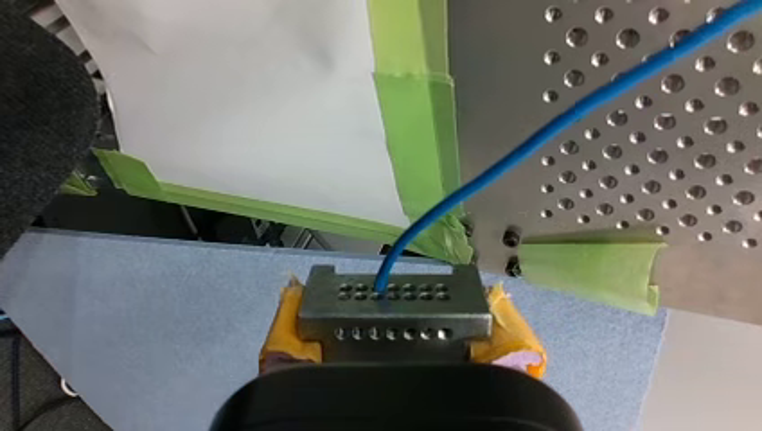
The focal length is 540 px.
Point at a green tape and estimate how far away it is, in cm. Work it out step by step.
Position in the image: (599, 272)
Opposite edges: (525, 278), (649, 278)
Apparent span = 649 - 525 = 124 px
Physical span ≈ 7.6 cm
Distance = focal length · physical span / apparent span = 540 · 7.6 / 124 = 33.1 cm
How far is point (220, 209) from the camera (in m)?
0.476
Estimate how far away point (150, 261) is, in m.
0.471
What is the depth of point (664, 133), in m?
0.253
